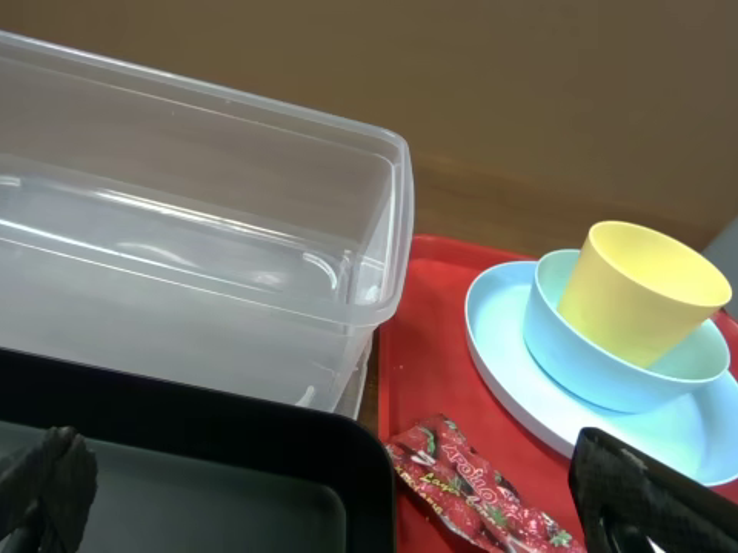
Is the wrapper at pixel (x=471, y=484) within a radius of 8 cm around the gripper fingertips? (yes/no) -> No.
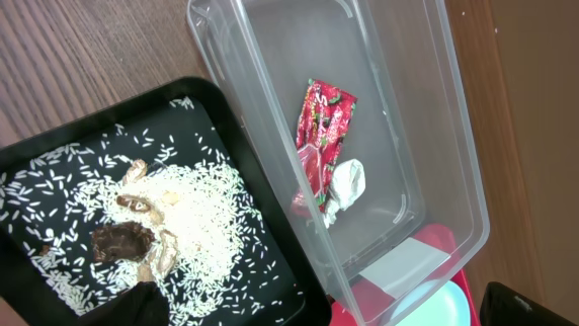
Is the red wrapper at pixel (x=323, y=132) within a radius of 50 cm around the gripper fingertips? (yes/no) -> Yes.
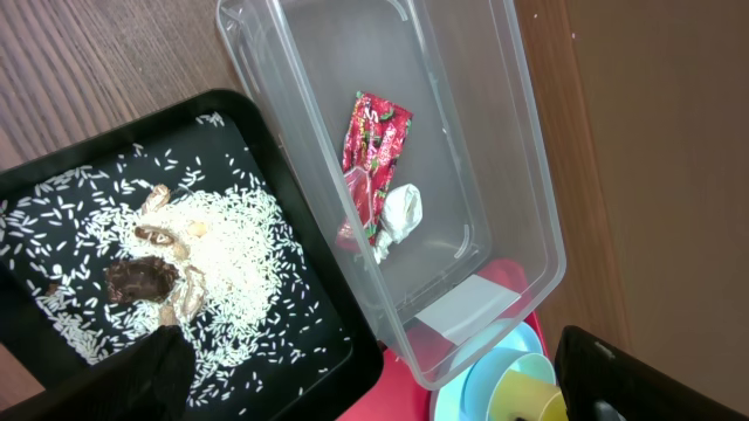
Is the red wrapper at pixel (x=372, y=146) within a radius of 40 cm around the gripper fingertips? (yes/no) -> Yes.
